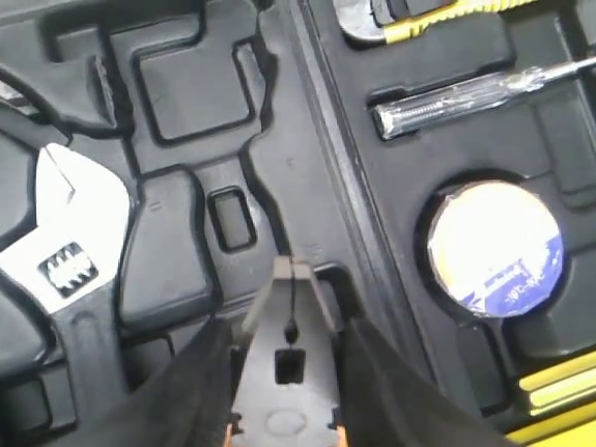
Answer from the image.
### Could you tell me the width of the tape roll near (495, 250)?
5.2 cm

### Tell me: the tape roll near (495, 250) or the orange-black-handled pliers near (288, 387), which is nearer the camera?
the orange-black-handled pliers

